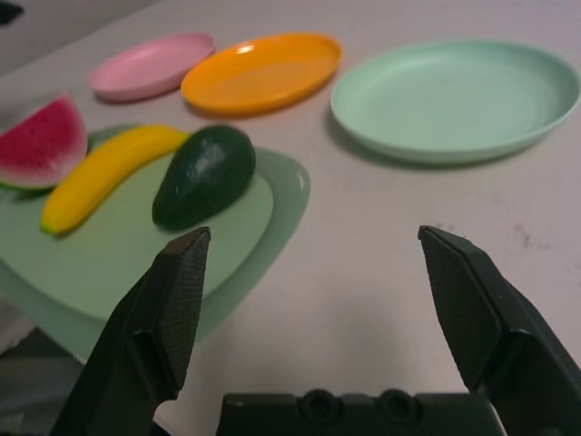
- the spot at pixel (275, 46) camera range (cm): 47.8
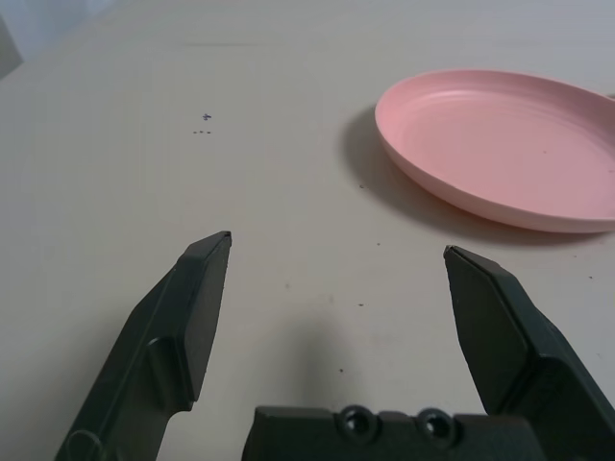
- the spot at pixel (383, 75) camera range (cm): 35.1
